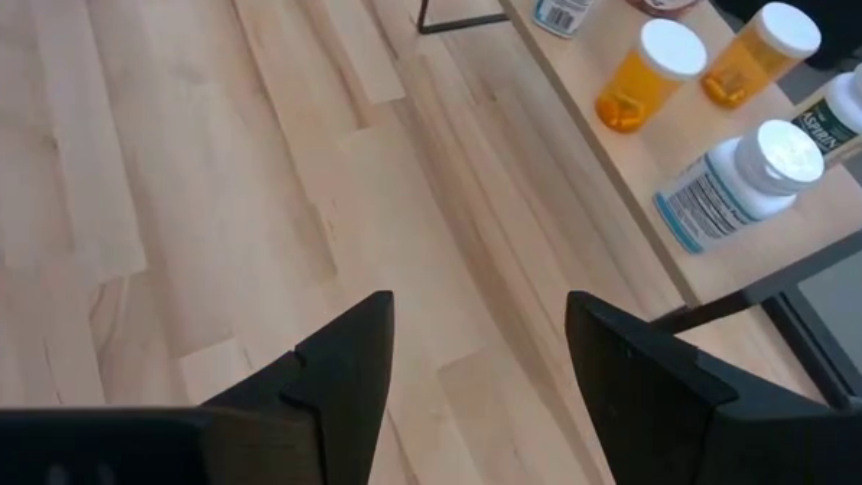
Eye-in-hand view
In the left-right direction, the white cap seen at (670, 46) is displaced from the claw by 13.1 centimeters to the right.
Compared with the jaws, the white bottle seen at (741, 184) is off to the right.
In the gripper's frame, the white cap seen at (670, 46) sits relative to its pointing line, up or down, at 6.0 centimeters up.
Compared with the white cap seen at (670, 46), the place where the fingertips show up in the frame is lower.
